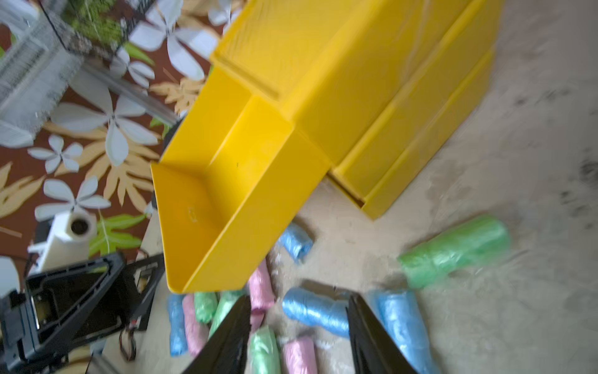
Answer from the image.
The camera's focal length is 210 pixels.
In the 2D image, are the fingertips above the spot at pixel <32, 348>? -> Yep.
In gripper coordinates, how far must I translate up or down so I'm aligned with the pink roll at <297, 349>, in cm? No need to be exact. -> The TCP, moving up or down in the end effector's frame to center on the pink roll at <297, 349>, needs to go 20 centimeters down.
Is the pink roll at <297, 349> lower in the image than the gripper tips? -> Yep.
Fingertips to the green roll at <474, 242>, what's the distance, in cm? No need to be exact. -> The green roll at <474, 242> is 20 centimeters away.
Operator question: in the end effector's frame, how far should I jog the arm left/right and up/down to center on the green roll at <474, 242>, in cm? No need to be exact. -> Go 17 centimeters right and 5 centimeters down.
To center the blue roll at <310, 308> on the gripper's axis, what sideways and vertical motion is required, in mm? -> The gripper should go 15 millimeters right and 162 millimeters down.
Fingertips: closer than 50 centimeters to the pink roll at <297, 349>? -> Yep.
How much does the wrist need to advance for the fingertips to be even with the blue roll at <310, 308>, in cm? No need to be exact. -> Estimated 11 centimeters.
